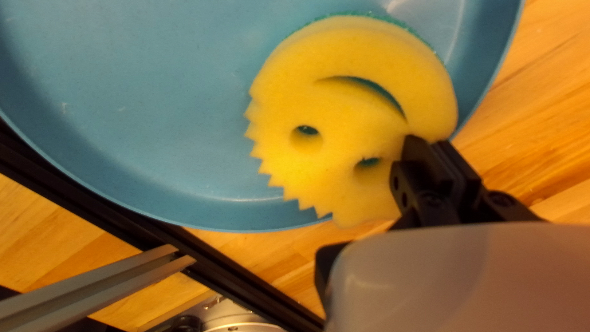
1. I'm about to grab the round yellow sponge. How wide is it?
Close to 74 millimeters.
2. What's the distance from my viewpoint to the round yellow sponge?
146 millimeters.
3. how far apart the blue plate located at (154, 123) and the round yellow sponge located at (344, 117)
110 millimeters
